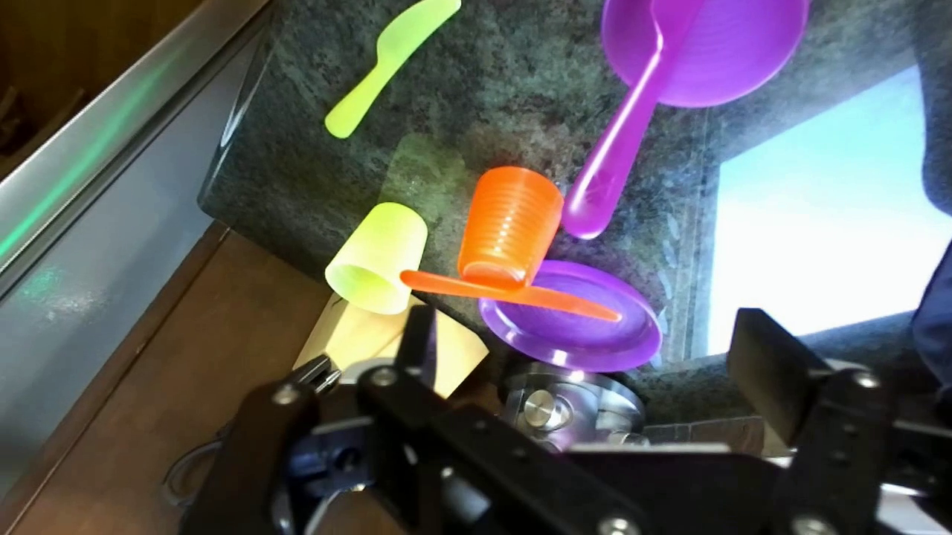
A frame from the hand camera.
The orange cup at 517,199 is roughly 67 mm across.
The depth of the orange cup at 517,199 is 413 mm.
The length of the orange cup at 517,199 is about 95 mm.
